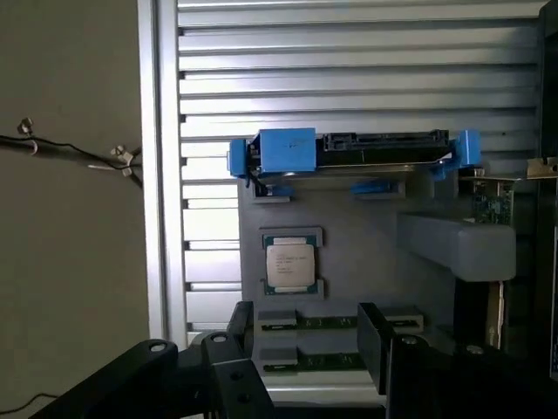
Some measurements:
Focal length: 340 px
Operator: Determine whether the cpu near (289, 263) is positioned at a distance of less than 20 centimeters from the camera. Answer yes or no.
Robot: No.
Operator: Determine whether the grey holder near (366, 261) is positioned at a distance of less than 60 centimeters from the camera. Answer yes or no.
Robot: Yes.
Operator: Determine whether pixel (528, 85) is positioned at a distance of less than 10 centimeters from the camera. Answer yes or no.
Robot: No.
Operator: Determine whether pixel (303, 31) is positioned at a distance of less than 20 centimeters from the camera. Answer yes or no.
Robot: No.
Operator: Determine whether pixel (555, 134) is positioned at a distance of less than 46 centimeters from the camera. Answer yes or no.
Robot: Yes.
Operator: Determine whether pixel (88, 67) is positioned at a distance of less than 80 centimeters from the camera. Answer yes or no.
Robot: No.
